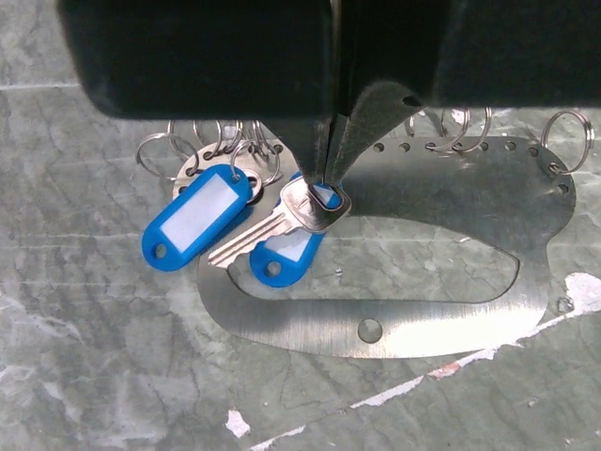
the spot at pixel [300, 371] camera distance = 13.5 centimeters
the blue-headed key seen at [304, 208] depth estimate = 15.0 centimeters
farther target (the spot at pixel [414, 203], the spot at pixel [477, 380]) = the spot at pixel [414, 203]
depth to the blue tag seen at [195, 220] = 14.9 centimeters
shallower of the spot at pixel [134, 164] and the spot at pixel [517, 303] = the spot at pixel [517, 303]
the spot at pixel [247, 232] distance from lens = 14.9 centimeters
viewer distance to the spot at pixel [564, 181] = 15.0 centimeters
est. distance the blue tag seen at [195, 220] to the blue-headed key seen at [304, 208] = 4.0 centimeters
